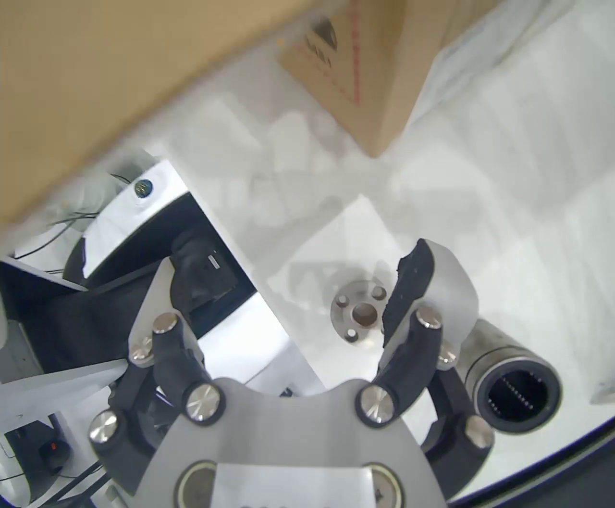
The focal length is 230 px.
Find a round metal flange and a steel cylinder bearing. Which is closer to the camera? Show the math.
Round metal flange: at (357, 316), depth ≈ 19.4 cm
Steel cylinder bearing: at (516, 380), depth ≈ 12.8 cm
Depths: 12.8 < 19.4
Answer: steel cylinder bearing
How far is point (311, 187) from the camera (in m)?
0.215
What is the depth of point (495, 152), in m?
0.173
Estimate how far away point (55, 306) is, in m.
0.442
